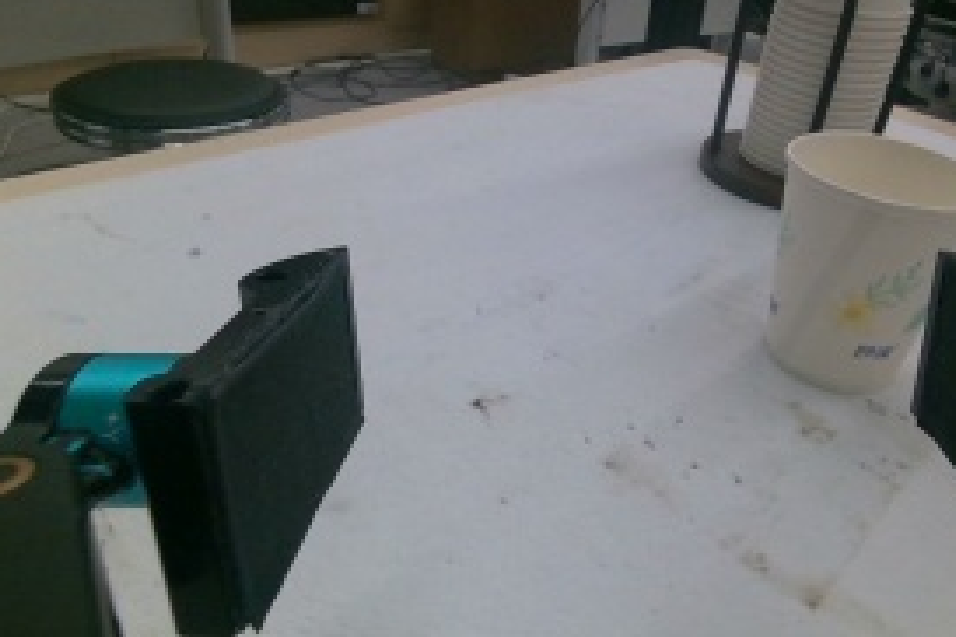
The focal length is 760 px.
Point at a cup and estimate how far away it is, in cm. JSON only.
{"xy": [887, 204], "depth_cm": 24.1}
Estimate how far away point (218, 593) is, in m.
0.070
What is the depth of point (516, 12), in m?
2.775
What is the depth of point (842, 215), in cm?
25.0
